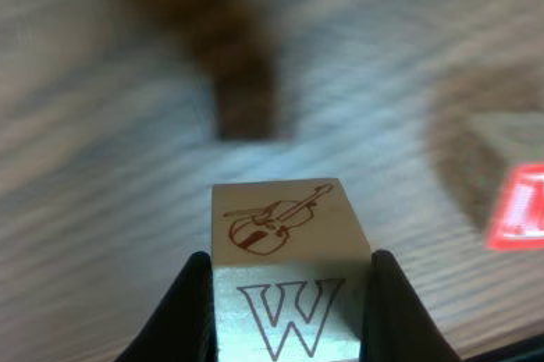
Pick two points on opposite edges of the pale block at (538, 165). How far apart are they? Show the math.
Physical size ~ 4.1 cm
Opposite edges: (538, 113), (538, 248)
Size in the image = 248 - 113 = 135 px
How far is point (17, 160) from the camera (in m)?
0.13
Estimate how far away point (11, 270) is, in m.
0.15
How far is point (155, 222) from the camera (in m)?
0.15
